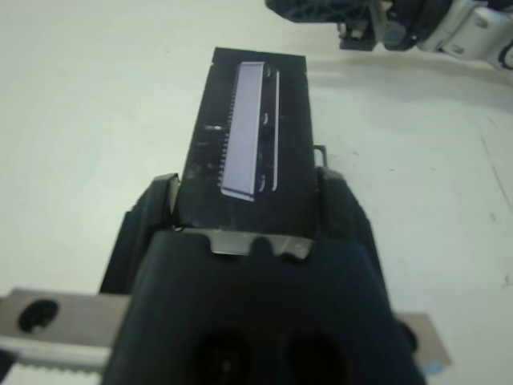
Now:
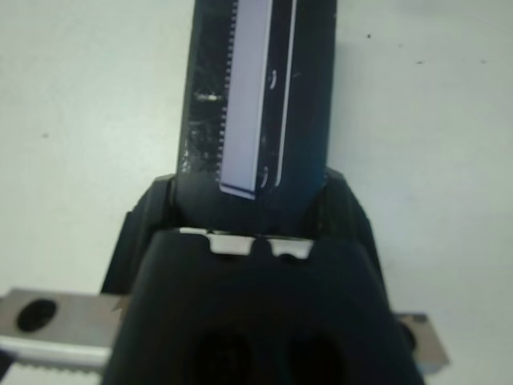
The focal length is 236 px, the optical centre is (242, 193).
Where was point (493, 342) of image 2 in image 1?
[476, 370]
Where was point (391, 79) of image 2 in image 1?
[368, 180]
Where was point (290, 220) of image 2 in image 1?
moved
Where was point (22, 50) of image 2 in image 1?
[117, 151]
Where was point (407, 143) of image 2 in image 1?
[385, 220]
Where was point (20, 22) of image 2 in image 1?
[116, 133]
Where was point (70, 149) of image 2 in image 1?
hidden
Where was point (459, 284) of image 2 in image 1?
[441, 323]
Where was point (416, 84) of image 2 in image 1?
[384, 183]
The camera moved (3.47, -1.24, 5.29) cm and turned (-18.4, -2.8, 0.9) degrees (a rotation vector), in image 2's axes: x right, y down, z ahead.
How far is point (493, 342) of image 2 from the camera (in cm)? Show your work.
Same point in image 1: (476, 370)
Lens distortion: too large to triangulate
Depth ≈ 11.1 cm
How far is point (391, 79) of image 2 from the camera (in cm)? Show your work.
Same point in image 1: (368, 180)
Lens distortion: small
With the camera's turn undone = (368, 180) rotated by (18.4, 2.8, -0.9) degrees = (393, 96)
Shift in y = 96 - 79 = 17 px
Pixels from centre = 96 - 193 = -97 px
Depth = (focal length · move down - pixels from centre · move ahead) / shift = (236 · (-1.24) - (-97) · 5.29) / 17 = (-292.64 - (-513.13)) / 17 = 220.49 / 17 = 13.0 cm
